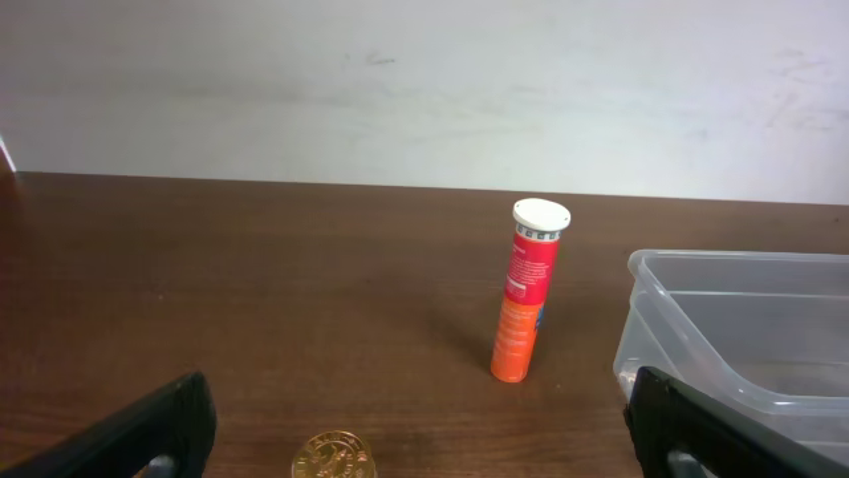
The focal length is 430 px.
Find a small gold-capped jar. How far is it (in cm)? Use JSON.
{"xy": [334, 457], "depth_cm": 25.9}
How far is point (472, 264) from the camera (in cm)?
45.7
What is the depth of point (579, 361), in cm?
34.1
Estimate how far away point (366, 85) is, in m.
0.561
